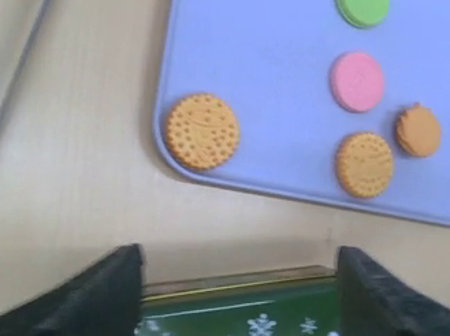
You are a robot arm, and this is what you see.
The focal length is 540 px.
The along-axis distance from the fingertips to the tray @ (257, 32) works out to 23.6 cm.
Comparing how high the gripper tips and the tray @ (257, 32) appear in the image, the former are lower.
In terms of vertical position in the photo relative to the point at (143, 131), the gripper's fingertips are further down.
